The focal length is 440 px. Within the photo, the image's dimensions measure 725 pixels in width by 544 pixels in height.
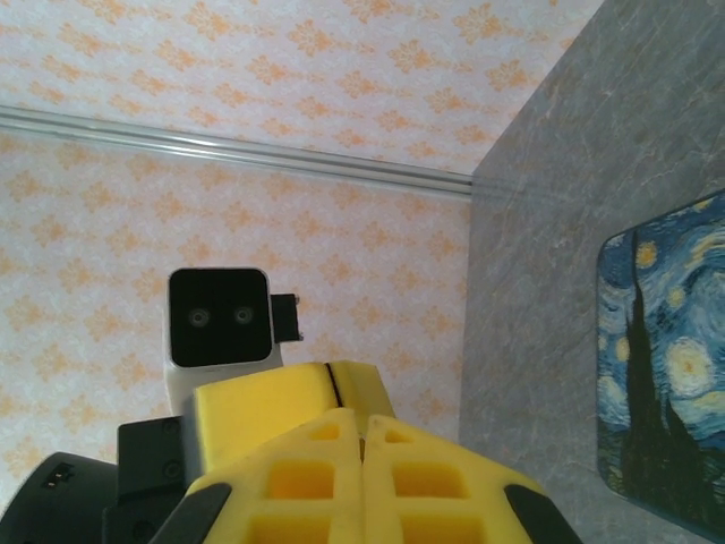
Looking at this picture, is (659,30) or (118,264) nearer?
(659,30)

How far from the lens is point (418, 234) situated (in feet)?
2.665

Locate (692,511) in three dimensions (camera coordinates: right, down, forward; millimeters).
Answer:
(122, 91, 165)

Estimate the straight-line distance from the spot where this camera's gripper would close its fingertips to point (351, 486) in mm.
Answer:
29

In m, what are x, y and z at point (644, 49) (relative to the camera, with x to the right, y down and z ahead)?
(0.219, -0.173, 0.346)

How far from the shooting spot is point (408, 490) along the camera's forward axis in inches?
2.89

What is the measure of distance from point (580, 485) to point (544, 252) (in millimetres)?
225

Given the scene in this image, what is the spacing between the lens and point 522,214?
0.539m

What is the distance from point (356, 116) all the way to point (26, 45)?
461 mm

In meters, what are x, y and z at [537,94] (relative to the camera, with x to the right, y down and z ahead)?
(0.209, -0.213, 0.539)

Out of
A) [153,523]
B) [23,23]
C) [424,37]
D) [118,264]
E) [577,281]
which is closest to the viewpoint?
[153,523]

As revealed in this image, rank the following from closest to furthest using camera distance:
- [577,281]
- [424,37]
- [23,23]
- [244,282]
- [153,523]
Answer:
[153,523] → [244,282] → [577,281] → [424,37] → [23,23]

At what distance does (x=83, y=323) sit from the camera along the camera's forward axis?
71.9 cm

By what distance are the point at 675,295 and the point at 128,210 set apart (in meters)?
0.806

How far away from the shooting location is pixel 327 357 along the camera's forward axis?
2.445 ft

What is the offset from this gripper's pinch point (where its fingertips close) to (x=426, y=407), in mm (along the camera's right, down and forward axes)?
(99, 198, 647)

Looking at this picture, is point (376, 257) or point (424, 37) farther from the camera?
point (376, 257)

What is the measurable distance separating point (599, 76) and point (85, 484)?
1.588 ft

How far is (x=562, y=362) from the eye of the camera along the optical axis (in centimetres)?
40.5

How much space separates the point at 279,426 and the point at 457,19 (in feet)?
1.641

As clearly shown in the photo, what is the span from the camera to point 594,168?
0.395 meters

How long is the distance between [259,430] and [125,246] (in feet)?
2.502

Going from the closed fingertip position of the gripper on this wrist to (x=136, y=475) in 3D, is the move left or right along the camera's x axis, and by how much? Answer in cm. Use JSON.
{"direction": "left", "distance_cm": 7.5}

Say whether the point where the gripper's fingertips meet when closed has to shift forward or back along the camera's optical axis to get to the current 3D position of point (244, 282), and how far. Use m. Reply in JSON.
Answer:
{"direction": "forward", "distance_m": 0.099}

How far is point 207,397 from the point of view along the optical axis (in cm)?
11.0

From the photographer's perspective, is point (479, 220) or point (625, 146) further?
point (479, 220)

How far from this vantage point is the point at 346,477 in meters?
0.067
